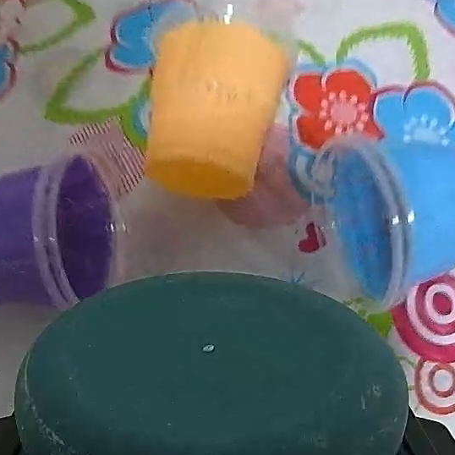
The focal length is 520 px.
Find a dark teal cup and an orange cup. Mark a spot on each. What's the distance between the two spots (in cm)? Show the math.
Dark teal cup: at (211, 429), depth ≈ 7.1 cm
Orange cup: at (220, 78), depth ≈ 22.7 cm
Offset in the image plane ≈ 10.0 cm
Depth offset = 22.7 − 7.1 = 15.6 cm
Total distance = √(offset in the image plane² + depth offset²) = √(10.0² + 15.6²) = 18.5 cm
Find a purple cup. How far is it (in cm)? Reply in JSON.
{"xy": [37, 238], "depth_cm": 19.2}
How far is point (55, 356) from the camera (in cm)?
8.3
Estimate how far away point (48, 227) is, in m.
0.192
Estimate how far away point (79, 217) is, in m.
0.255
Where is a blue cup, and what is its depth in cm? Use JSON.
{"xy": [408, 211], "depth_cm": 18.4}
